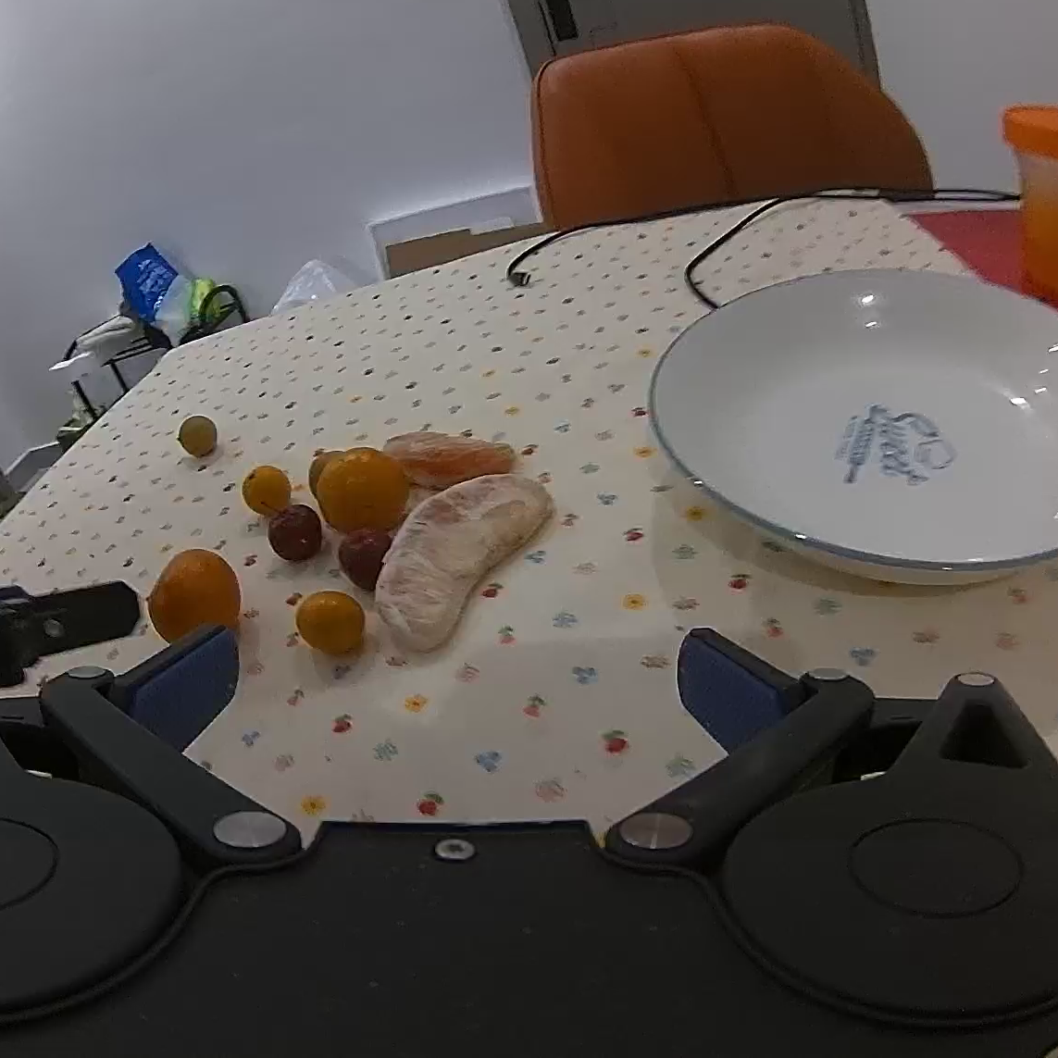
Of the peeled pomelo segment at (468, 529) and the small yellow fruit at (329, 621), the larger object in real life is the peeled pomelo segment.
For the white bowl at (931, 429) to end up where the peeled pomelo segment at (468, 529) is, the camera-frame move is 0.192 m to the left, 0.039 m down and 0.028 m forward.
The white bowl at (931, 429), when compared with the small yellow fruit at (329, 621) in the photo, sits on the right.
